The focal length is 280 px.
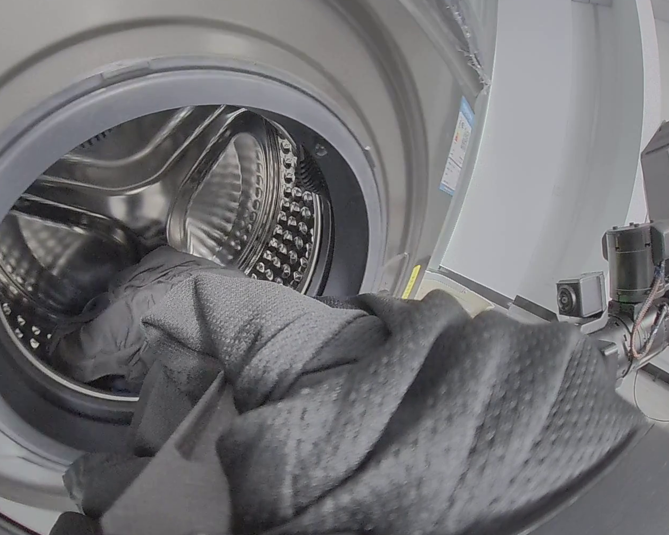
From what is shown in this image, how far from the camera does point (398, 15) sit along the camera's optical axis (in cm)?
14.6

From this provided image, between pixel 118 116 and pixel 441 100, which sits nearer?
pixel 118 116

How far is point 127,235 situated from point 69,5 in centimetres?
34.8

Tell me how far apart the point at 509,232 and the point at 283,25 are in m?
2.607

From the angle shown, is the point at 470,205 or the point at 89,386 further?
the point at 470,205

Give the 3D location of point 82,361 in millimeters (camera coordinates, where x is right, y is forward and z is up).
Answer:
(-248, 208, -112)

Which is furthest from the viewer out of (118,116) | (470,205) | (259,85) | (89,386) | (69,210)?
(470,205)

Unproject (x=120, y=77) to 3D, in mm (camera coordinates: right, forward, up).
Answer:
(-76, 65, 68)

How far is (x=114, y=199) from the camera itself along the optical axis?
0.933ft

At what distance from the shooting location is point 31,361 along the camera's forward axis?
12.9cm

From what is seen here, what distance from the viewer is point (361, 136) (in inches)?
6.97

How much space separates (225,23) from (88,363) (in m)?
0.319

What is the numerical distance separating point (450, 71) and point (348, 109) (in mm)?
153

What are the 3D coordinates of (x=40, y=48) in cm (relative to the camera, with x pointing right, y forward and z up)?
(-9.8, 4.0, 7.3)

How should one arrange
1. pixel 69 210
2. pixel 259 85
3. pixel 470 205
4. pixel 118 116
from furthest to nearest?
1. pixel 470 205
2. pixel 69 210
3. pixel 259 85
4. pixel 118 116

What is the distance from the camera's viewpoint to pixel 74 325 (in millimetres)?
251

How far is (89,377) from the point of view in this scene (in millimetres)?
204

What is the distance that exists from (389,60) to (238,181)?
0.353 meters

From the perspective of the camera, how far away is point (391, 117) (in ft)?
0.650

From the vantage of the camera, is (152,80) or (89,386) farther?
(89,386)

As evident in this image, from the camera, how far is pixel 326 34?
0.124 m

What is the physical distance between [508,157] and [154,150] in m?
2.675

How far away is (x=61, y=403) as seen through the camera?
0.145 metres
